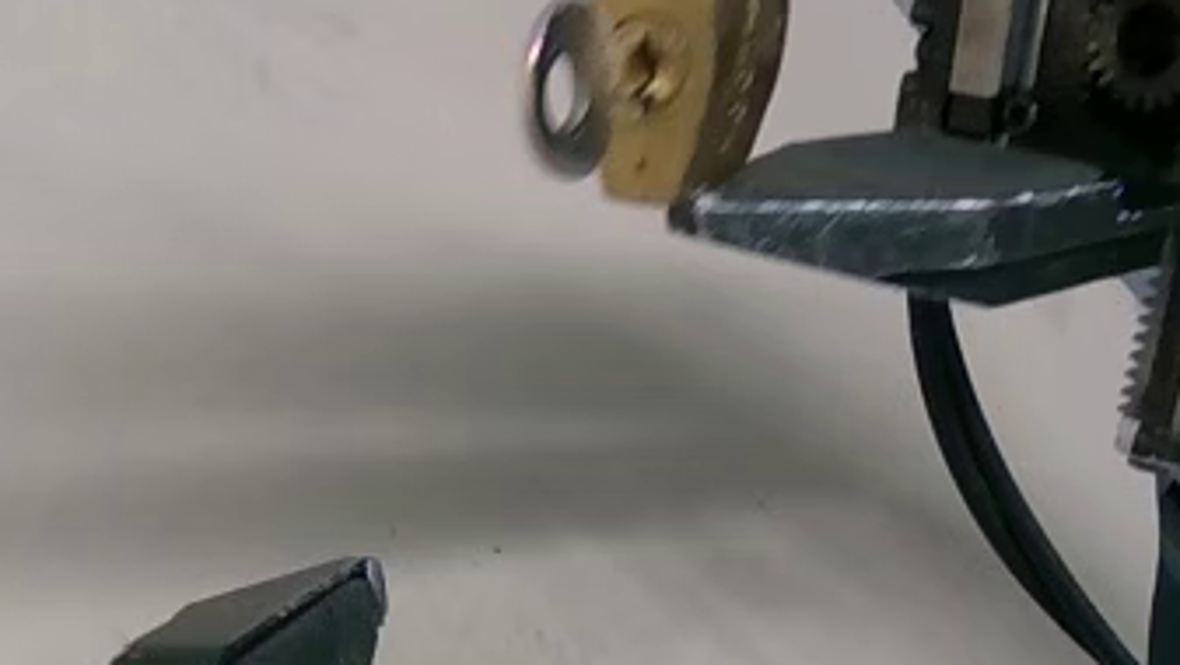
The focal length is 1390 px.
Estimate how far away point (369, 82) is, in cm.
31.2
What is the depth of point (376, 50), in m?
0.320
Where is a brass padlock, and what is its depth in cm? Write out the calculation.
Position in the image: (674, 47)
Opposite edges: (553, 9), (771, 86)
Span in the image = √((771 − 553)² + (86 − 9)²) = 231 px
Actual span ≈ 2.3 cm
Depth = focal length × actual span ÷ span in the image = 1390 × 2.3 ÷ 231 = 13.8 cm
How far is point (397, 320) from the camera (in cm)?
27.7
